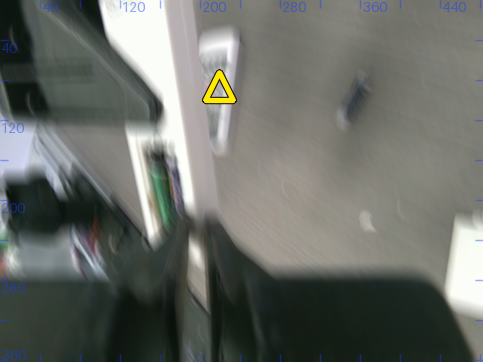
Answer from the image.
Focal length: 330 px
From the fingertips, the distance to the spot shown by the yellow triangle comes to 0.26 m.
